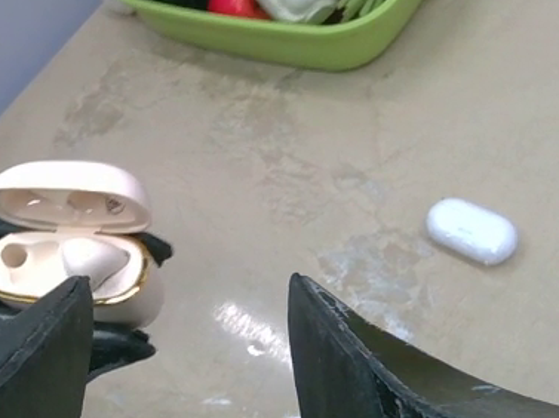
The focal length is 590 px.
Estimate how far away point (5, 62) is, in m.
0.776
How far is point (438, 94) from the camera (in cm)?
53.7
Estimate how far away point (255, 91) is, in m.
0.622
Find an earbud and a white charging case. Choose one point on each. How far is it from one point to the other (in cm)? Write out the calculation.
Earbud: pixel (95, 260), depth: about 16.3 cm
White charging case: pixel (65, 200), depth: about 16.8 cm
Offset in the image plane: about 1.9 cm
Depth offset = 16.8 - 16.3 = 0.5 cm
Distance = sqrt(offset in the image plane^2 + depth offset^2) = sqrt(1.9^2 + 0.5^2) = 2.0 cm
